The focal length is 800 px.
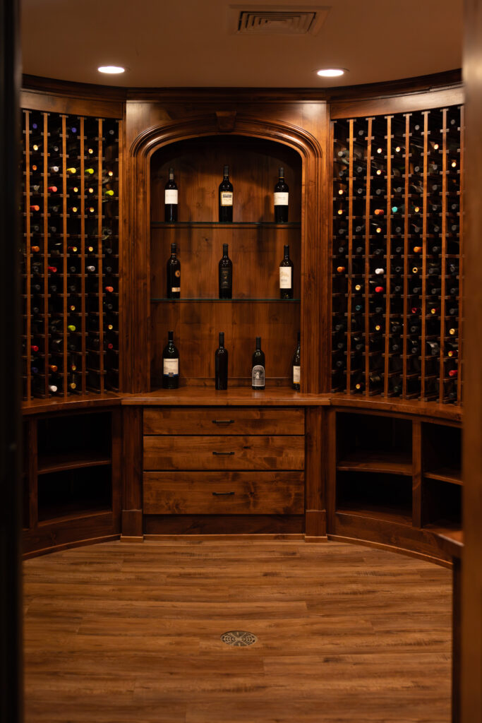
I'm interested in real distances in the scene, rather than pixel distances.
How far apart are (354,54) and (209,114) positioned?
1073 mm

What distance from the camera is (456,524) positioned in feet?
15.2

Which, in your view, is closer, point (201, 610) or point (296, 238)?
point (201, 610)

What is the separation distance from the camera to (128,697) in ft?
9.80

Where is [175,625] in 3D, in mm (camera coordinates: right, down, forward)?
(-297, 1191, 3629)

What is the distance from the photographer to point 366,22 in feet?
11.8

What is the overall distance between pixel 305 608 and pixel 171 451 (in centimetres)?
134

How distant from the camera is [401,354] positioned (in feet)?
15.5

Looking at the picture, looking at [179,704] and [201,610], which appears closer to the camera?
[179,704]

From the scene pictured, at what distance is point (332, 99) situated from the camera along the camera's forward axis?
480 cm

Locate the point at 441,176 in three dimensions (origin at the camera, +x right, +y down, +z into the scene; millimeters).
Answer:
(1136, -1050, 4551)

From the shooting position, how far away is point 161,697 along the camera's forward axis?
2990 millimetres

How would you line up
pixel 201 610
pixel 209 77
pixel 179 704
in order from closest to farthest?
1. pixel 179 704
2. pixel 201 610
3. pixel 209 77

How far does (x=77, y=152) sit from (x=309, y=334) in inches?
69.1

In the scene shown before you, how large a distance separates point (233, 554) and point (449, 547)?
2.64m

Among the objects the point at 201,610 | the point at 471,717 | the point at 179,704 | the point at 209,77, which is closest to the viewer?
the point at 471,717

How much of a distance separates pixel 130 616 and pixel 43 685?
0.70 m

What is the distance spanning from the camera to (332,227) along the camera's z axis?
4.84m

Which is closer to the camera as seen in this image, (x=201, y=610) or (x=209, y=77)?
(x=201, y=610)

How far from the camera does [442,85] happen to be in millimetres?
4445

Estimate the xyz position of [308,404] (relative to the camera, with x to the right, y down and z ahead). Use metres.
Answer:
(0.40, 0.26, 4.74)

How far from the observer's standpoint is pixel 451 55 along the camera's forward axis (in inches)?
161

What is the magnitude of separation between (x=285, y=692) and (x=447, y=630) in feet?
3.04
